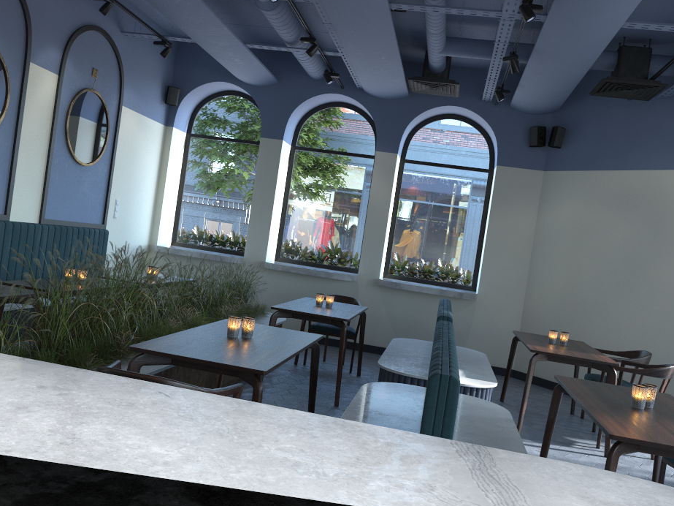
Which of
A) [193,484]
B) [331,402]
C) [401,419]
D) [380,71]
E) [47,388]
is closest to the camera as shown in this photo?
[193,484]

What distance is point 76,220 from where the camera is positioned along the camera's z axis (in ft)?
24.0

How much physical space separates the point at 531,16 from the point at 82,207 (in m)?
5.18

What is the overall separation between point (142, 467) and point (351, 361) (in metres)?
6.42

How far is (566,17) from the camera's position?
201 inches

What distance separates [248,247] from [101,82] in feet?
9.32

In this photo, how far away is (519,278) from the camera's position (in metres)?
8.36

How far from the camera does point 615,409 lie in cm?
333

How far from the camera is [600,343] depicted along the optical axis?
24.4 ft

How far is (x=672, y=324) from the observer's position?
6793 mm

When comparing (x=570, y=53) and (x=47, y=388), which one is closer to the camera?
(x=47, y=388)

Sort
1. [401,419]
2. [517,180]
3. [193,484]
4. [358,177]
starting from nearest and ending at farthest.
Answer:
[193,484] → [401,419] → [517,180] → [358,177]

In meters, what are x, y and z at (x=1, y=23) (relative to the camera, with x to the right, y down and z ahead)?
(-2.97, -2.03, 5.73)

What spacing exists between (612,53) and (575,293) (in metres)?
2.75

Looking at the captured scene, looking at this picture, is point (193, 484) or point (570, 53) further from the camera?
point (570, 53)

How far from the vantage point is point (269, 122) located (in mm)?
8930

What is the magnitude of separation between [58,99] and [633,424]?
606 cm

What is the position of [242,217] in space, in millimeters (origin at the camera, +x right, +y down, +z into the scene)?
(-1383, -520, 9503)

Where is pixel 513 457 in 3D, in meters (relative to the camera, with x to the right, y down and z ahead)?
(0.28, 0.32, 1.02)

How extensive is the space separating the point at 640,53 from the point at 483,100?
2167mm

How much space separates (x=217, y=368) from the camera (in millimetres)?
3210

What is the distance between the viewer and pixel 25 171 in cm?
632

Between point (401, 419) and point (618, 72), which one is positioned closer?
point (401, 419)
